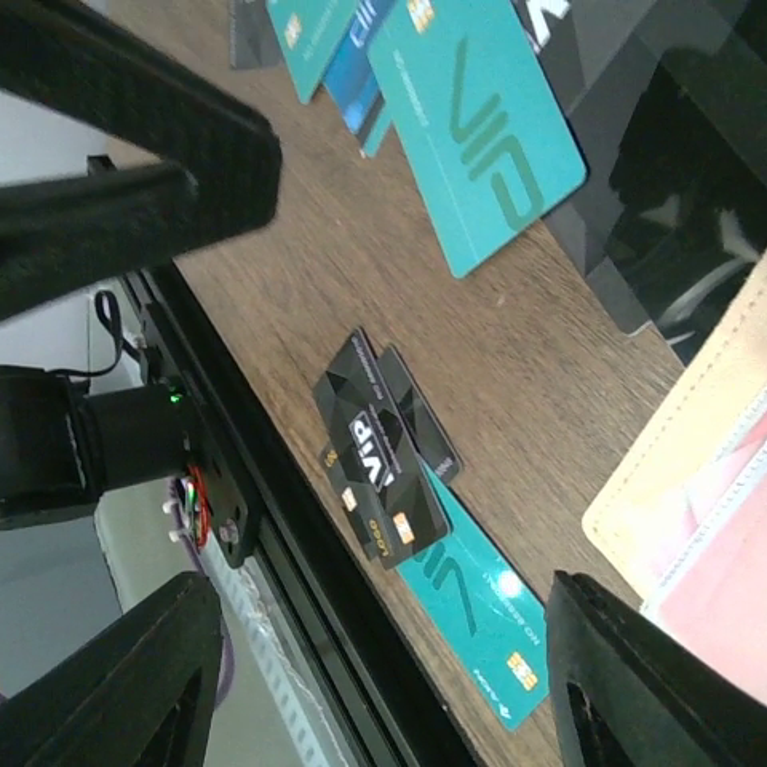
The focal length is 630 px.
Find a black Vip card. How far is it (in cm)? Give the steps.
Pixel: (389, 491)
Endpoints: (330, 364), (414, 554)
Apparent span = √((414 - 330)² + (554 - 364)²) = 208 px
Real span ≈ 8.5 cm
Depth = focal length × real span / apparent span = 630 × 8.5 / 208 = 25.7 cm
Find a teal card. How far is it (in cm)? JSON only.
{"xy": [478, 119], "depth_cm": 17.1}
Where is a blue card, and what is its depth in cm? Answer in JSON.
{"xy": [310, 27], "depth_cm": 23.3}
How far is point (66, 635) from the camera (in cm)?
314.8
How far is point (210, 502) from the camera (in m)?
0.40
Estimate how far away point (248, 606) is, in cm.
39.5
